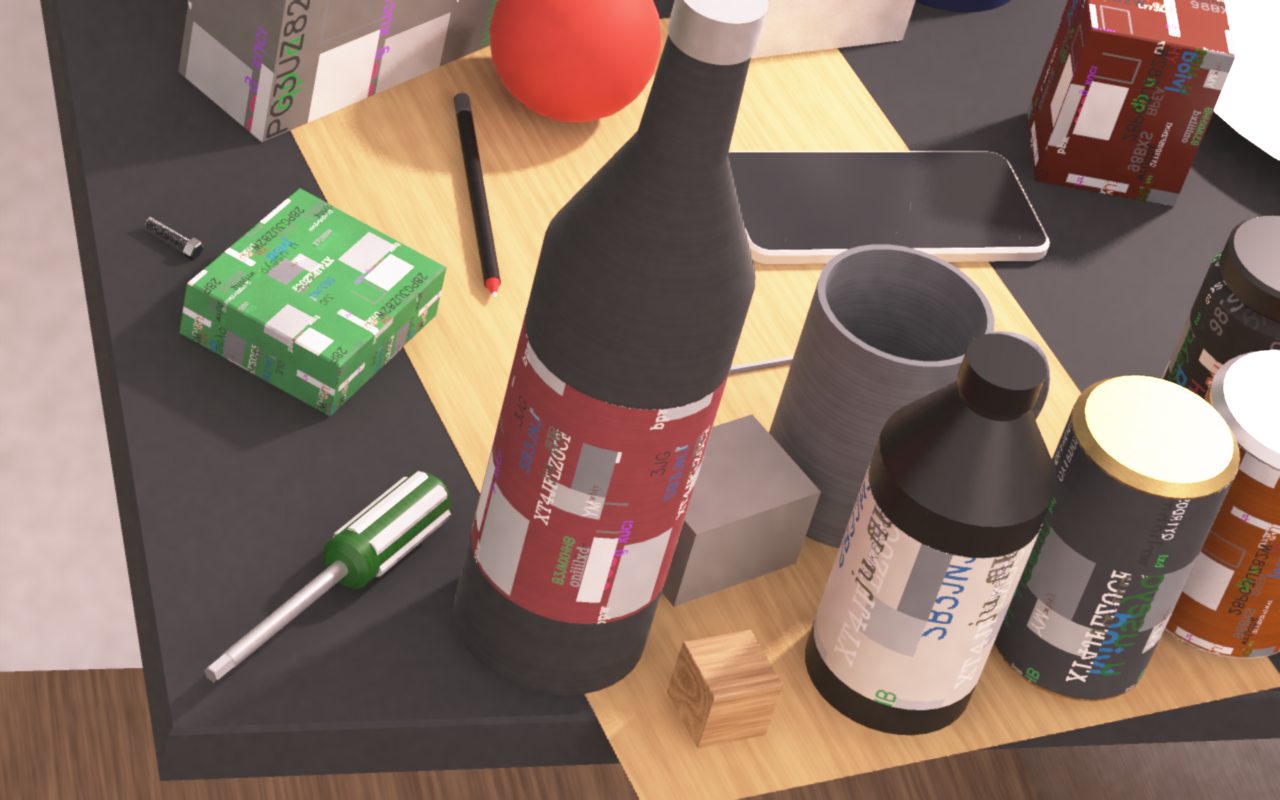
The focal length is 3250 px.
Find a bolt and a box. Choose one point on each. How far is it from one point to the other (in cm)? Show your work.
Bolt: pixel (175, 238), depth ≈ 137.0 cm
Box: pixel (1129, 95), depth ≈ 150.1 cm
Offset in the image plane ≈ 42.8 cm
Depth offset = 150.1 − 137.0 = 13.1 cm
Total distance = √(offset in the image plane² + depth offset²) = √(42.8² + 13.1²) = 44.8 cm
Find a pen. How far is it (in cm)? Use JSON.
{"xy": [477, 193], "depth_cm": 143.1}
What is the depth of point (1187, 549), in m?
1.234
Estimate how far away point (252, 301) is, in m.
1.315
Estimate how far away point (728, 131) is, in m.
1.087
